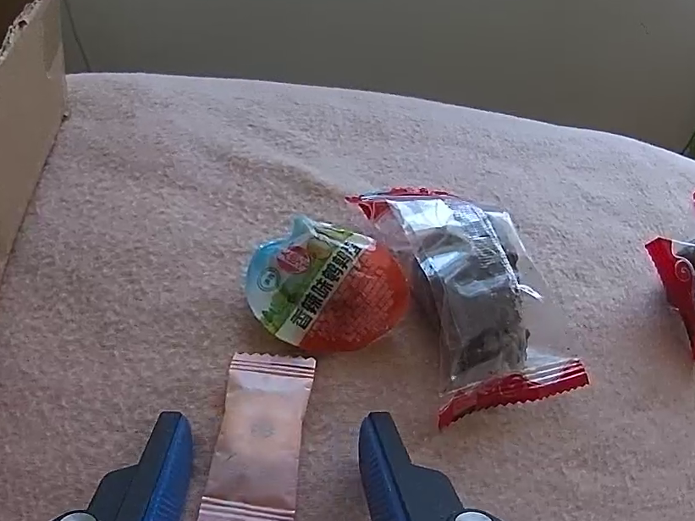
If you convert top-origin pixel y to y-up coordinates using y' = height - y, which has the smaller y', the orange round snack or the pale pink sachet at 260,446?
The pale pink sachet

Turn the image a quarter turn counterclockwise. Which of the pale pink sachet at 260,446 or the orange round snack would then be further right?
The pale pink sachet

